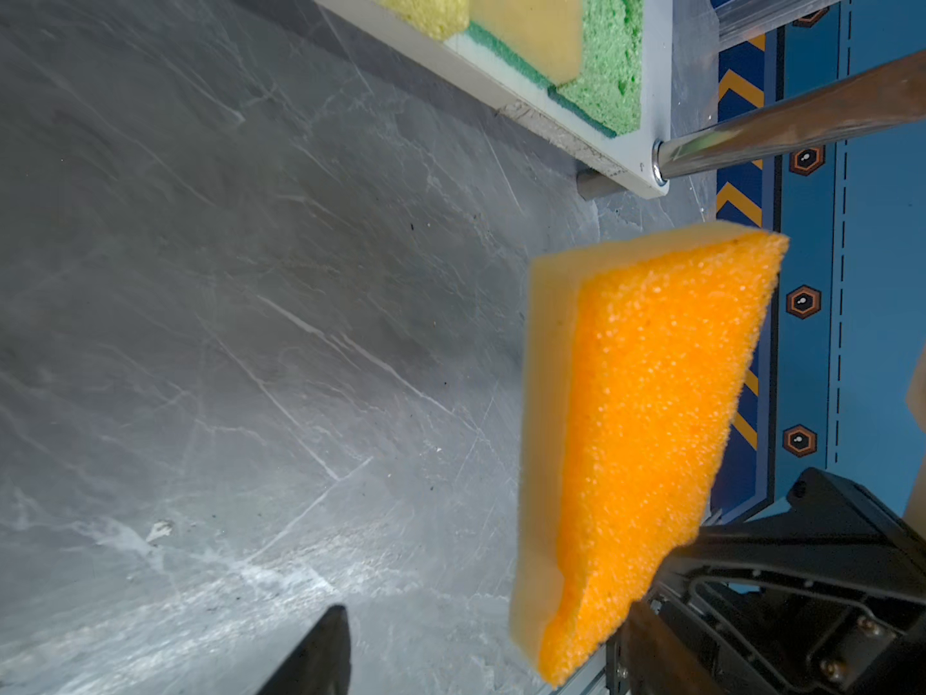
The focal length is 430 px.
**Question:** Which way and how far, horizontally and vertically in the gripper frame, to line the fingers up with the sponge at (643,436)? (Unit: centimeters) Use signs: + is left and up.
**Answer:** [-4, 3]

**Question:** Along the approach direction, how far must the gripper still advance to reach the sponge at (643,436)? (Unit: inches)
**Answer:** 1

